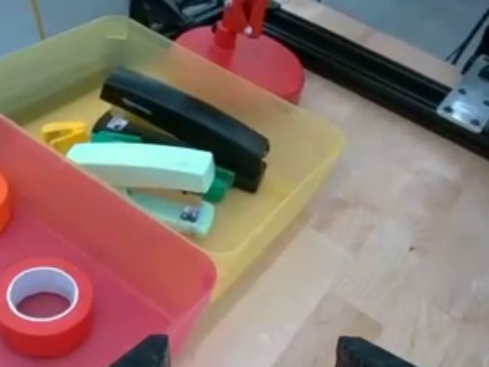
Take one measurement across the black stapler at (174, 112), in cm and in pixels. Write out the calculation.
Physical size ≈ 15.1 cm
Edges: (112, 72), (263, 171)
Size in pixels = √((263 - 112)² + (171 - 72)²) = 181 px
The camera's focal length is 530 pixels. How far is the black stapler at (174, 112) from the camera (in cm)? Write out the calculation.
Depth = focal length × physical size / size in pixels = 530 × 15.1 / 181 = 44.2 cm
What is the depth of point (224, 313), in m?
0.372
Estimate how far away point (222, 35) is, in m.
0.550
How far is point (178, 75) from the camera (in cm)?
48.0
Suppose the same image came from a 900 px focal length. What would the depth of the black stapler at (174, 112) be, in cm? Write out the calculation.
Depth = focal length × physical size / size in pixels = 900 × 15.1 / 181 = 75.1 cm
